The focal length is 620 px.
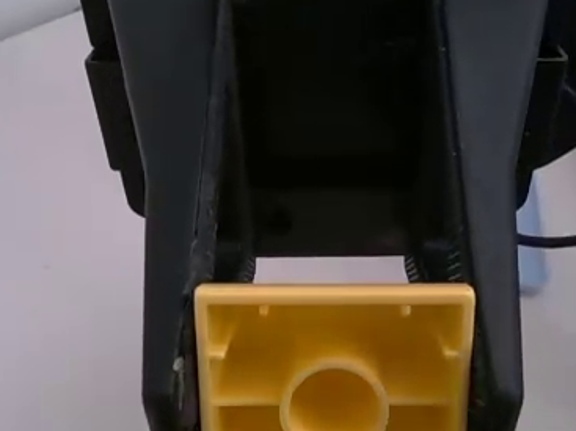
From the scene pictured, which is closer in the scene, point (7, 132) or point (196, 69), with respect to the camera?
point (196, 69)

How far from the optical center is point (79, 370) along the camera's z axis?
13.31 inches

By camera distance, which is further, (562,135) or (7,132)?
(7,132)

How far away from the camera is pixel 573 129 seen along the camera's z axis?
211mm

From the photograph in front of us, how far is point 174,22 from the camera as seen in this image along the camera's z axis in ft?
0.334

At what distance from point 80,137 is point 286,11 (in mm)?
433

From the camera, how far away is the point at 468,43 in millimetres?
96

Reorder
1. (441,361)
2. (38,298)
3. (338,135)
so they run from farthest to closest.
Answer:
(38,298), (338,135), (441,361)

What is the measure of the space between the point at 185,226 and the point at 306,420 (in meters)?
0.029

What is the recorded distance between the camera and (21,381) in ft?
1.060

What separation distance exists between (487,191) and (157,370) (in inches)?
1.87

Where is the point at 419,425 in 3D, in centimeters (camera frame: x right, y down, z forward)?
(1.7, 2.7, 7.8)

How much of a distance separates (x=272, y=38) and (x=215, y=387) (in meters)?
0.072

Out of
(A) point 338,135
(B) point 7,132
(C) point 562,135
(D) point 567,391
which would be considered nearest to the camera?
(A) point 338,135

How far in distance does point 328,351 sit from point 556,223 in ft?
2.120

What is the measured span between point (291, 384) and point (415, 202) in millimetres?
71

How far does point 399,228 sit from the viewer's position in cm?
14.4

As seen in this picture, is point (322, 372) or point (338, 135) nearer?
point (322, 372)

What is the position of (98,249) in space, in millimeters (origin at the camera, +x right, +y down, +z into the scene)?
(-126, 23, 416)

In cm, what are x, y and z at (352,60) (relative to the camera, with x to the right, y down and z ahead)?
(1.3, -3.1, 12.3)

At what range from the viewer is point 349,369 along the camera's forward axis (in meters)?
0.075

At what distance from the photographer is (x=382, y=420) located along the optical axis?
0.075 metres

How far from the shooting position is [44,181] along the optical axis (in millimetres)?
457
